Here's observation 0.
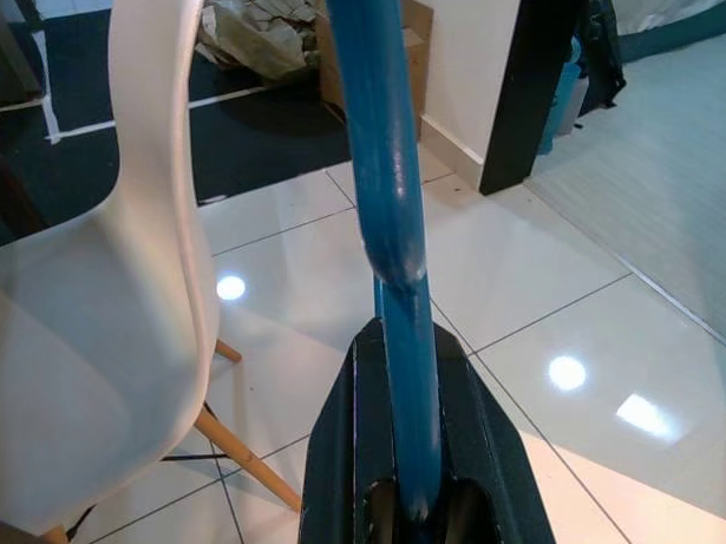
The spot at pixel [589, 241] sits 1281 millimeters from the camera.
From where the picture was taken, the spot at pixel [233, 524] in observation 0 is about 841 millimeters away.
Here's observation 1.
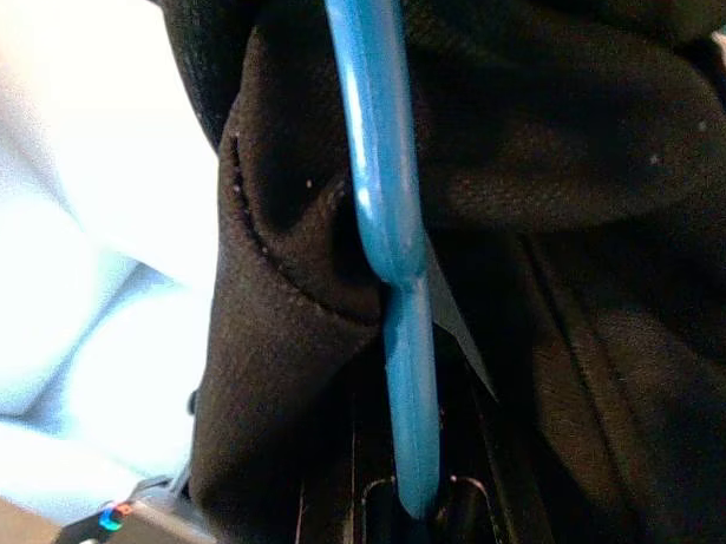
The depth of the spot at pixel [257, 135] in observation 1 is 58 millimeters.
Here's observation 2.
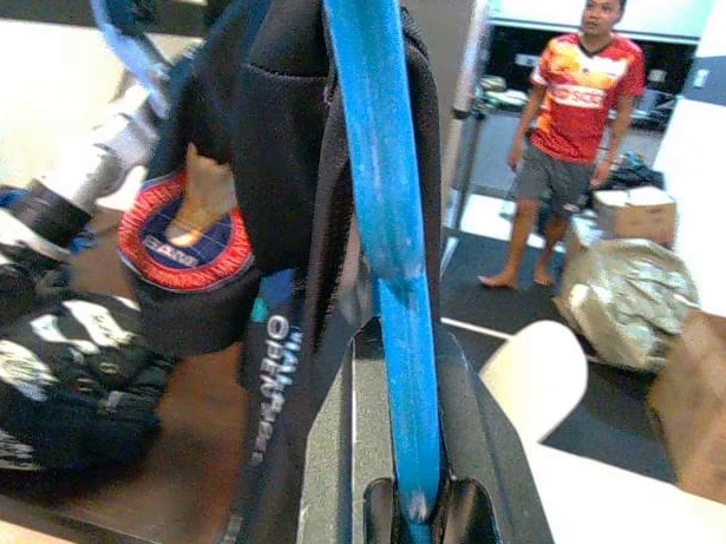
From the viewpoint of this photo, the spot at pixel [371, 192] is 60 millimeters away.
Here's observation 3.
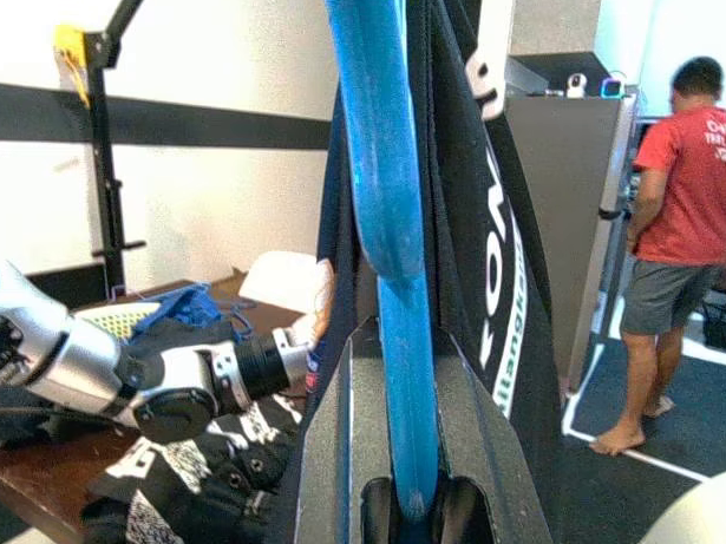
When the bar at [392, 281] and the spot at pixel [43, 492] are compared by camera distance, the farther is the spot at pixel [43, 492].
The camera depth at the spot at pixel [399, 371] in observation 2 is 64 millimeters.
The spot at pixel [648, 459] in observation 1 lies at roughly 83 millimeters from the camera.
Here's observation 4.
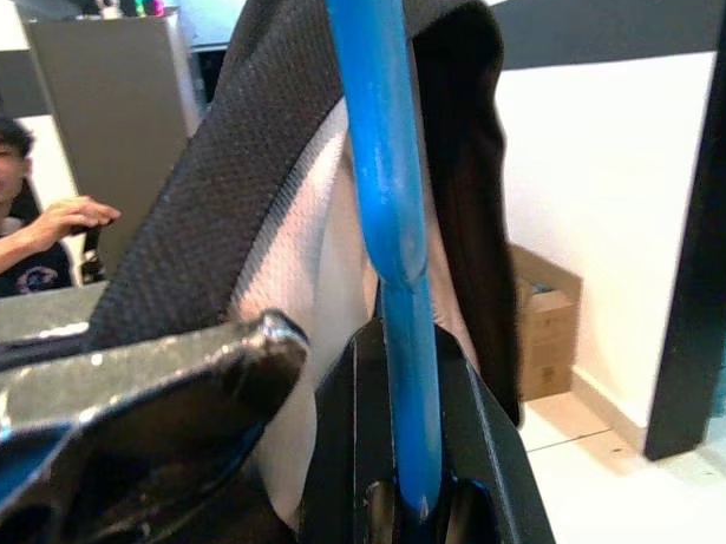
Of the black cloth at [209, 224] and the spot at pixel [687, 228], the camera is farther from the spot at pixel [687, 228].
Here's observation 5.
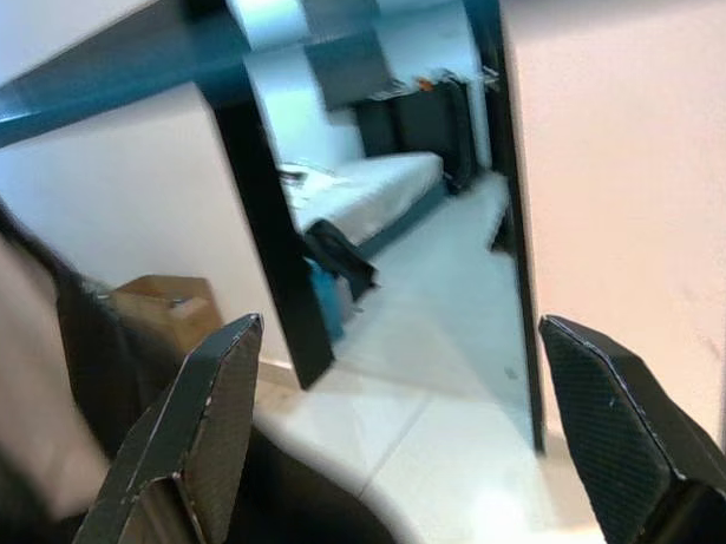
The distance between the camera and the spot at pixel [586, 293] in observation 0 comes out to 1171 millimeters.
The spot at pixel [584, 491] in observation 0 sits 873 millimeters from the camera.
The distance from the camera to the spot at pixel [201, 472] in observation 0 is 894 millimeters.
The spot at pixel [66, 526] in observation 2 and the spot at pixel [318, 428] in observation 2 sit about 465 millimeters from each other.
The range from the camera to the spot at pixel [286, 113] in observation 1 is 60 millimeters.
